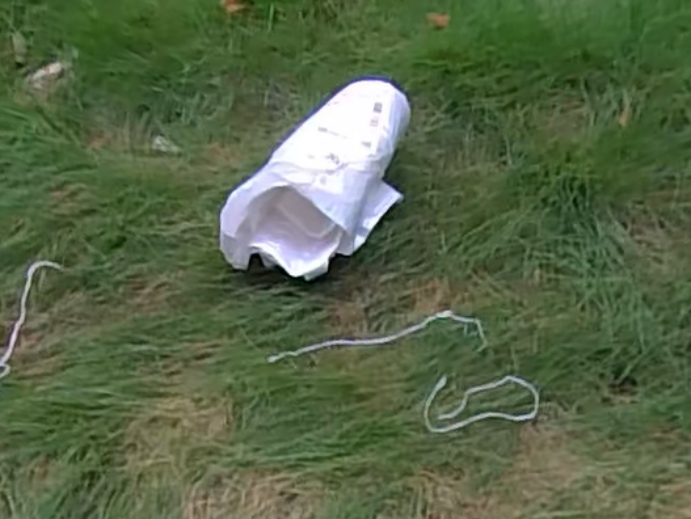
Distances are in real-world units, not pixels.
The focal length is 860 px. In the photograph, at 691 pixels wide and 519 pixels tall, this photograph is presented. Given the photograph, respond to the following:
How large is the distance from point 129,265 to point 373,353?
30.8 cm

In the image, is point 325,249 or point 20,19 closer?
point 325,249

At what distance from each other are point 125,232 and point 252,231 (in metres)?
0.172

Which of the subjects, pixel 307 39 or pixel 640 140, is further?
pixel 307 39

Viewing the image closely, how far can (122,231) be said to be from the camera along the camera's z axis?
102.9 cm

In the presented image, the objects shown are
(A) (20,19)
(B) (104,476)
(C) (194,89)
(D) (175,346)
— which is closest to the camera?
(B) (104,476)

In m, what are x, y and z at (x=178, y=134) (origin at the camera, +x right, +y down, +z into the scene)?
(-0.236, -0.178, 1.219)

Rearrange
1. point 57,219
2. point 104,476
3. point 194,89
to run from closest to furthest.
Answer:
1. point 104,476
2. point 57,219
3. point 194,89

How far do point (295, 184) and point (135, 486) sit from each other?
35.7cm

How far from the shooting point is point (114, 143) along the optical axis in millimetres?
1208

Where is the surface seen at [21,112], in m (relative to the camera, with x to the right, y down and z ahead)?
(-0.447, -0.204, 1.181)

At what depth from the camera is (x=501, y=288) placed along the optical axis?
988 mm

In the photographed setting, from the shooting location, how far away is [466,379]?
878 mm

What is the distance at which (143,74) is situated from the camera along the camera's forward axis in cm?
126.1

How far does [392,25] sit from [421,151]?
366 mm

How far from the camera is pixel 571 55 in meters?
1.265

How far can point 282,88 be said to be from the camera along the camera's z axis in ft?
4.154

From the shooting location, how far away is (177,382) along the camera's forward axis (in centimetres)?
88.2

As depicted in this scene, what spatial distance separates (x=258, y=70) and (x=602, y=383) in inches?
27.29

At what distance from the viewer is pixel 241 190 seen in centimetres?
92.5

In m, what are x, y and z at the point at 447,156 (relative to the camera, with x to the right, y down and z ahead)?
(0.136, -0.137, 1.152)

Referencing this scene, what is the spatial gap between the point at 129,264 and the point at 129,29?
0.520 metres

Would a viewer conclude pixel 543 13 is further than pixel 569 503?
Yes
